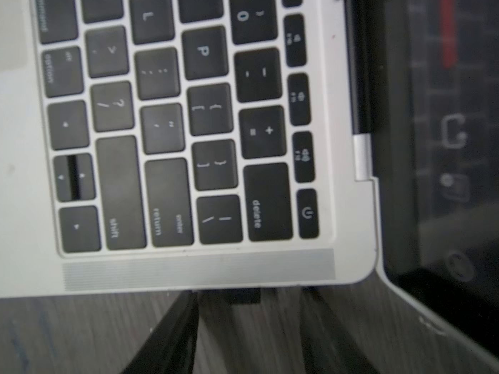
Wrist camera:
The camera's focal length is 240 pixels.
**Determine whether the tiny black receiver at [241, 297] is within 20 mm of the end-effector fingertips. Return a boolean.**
true

